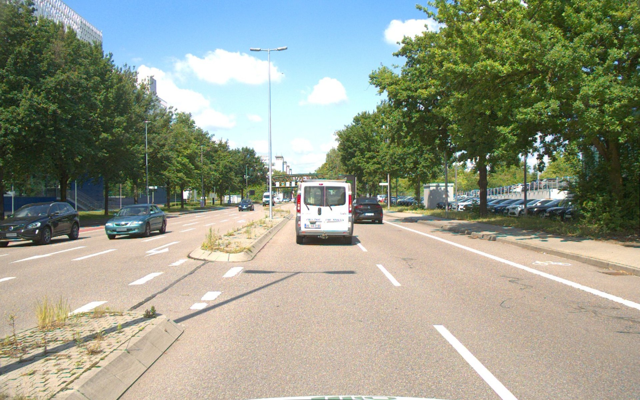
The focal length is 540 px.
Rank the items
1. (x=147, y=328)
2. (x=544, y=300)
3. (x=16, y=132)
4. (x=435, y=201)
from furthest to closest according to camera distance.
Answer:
1. (x=435, y=201)
2. (x=16, y=132)
3. (x=544, y=300)
4. (x=147, y=328)

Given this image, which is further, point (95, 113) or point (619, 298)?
point (95, 113)

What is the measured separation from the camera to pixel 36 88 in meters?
37.8

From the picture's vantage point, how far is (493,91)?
23517 mm

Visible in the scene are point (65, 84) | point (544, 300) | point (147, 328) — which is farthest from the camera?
point (65, 84)

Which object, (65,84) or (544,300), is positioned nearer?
(544,300)

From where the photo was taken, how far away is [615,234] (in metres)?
18.9

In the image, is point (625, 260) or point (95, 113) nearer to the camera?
point (625, 260)

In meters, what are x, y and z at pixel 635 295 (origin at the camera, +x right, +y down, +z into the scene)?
(5.08, 1.54, 8.81)

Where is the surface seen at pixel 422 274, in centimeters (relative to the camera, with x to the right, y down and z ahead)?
(198, 150, 1095)

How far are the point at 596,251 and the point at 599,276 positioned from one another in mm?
4031

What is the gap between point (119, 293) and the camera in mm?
8683

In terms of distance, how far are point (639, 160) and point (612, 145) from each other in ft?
3.47

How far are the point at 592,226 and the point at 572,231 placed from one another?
28.5 inches

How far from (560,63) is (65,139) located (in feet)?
113

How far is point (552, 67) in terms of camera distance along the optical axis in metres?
17.2

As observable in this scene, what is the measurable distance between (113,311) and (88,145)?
4371 centimetres

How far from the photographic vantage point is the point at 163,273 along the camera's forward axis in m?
10.9

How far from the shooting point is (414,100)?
102 feet

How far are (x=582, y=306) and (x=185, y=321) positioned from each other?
560 cm

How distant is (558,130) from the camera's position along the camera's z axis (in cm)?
2422

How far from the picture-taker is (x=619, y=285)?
969 centimetres

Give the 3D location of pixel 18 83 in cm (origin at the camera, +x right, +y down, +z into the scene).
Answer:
(-2091, -734, 3671)
